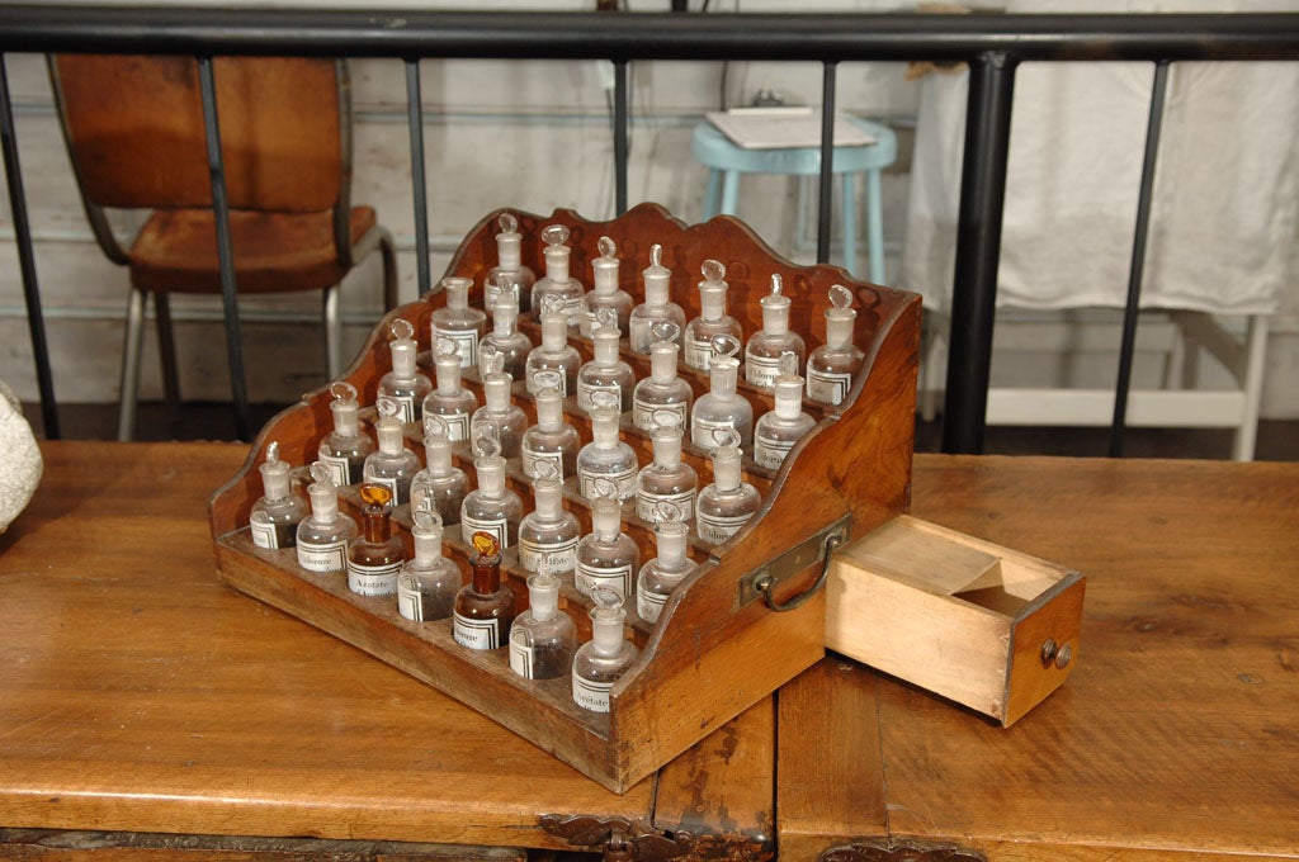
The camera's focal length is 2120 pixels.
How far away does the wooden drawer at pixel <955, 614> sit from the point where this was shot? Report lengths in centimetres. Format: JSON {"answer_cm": 164.0}
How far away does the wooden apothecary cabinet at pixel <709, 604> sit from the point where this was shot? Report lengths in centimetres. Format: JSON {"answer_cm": 159.1}
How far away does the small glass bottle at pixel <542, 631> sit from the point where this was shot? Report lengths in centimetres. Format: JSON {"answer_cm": 161.7}
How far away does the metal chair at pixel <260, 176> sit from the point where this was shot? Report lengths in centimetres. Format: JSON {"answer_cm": 346.7}
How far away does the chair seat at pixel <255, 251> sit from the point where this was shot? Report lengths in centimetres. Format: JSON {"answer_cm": 359.1}
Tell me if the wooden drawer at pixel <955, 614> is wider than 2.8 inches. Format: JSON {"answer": true}
